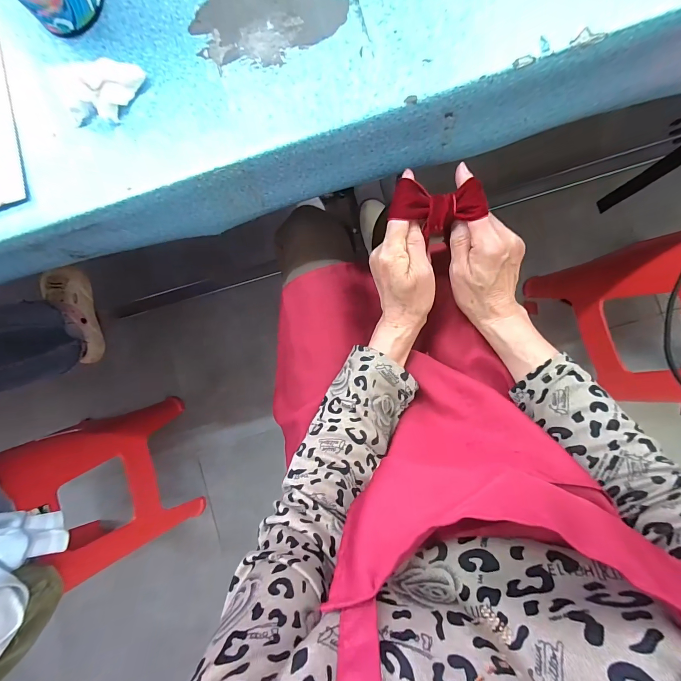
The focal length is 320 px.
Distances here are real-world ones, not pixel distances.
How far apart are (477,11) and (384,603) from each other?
412 mm

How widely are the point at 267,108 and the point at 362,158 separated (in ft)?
0.289

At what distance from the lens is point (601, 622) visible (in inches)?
6.12

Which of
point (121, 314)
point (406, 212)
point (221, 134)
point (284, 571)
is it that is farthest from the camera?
point (121, 314)

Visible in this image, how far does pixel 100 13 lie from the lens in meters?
0.278

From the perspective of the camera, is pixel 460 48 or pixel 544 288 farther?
pixel 544 288

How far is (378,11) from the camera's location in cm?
25.2

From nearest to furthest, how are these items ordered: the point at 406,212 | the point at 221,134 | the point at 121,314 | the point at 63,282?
the point at 221,134
the point at 406,212
the point at 63,282
the point at 121,314

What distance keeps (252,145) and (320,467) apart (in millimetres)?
283

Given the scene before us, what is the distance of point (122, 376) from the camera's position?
991 millimetres

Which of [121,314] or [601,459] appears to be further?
[121,314]

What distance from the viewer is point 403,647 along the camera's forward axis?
16.2 centimetres

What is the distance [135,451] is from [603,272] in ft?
4.034

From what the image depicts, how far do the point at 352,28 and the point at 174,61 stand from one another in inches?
5.88

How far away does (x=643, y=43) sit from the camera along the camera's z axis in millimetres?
243

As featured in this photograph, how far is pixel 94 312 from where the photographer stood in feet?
2.966

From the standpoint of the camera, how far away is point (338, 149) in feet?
0.900

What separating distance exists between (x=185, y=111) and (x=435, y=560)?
1.284 feet

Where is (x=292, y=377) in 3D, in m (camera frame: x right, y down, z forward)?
(-0.060, 0.047, 0.403)

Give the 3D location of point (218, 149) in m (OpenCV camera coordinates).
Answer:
(-0.099, -0.154, 0.261)

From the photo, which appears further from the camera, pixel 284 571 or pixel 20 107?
pixel 20 107

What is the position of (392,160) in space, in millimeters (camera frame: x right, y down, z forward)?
(50, -171, 308)

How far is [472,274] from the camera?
302 millimetres
